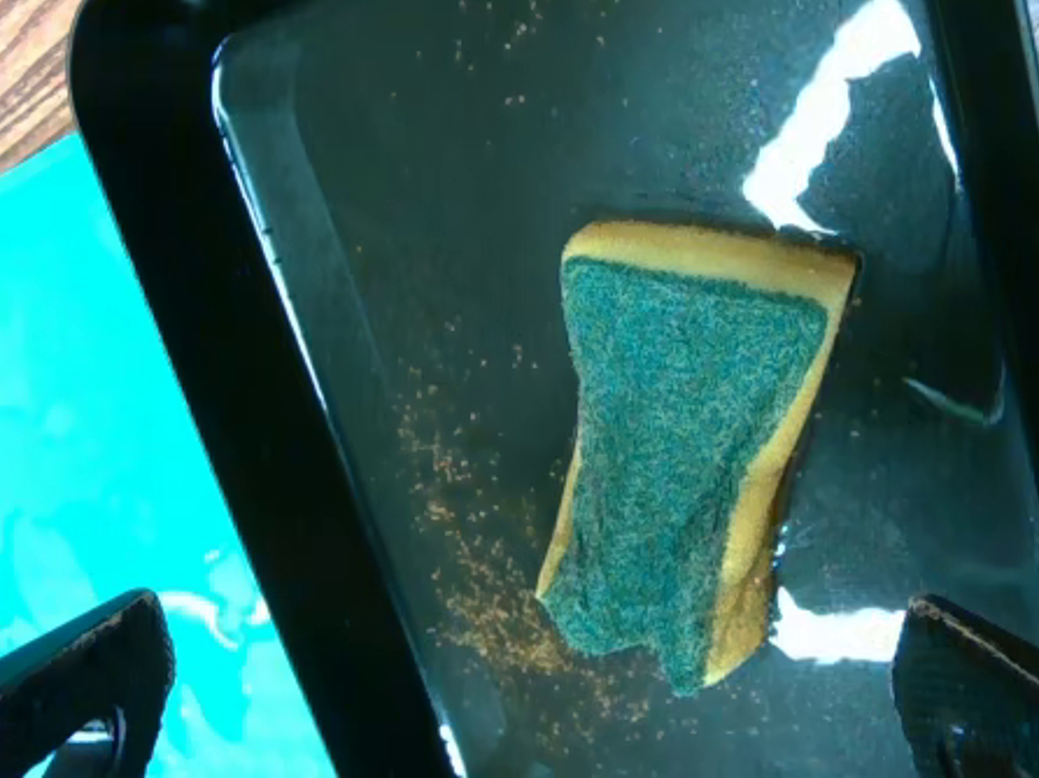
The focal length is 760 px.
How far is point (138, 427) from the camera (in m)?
0.269
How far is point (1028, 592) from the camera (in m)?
0.150
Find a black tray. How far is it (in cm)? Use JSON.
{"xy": [290, 112], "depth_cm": 19.7}
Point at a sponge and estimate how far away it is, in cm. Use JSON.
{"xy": [704, 308], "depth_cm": 13.5}
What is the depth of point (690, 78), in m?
0.153
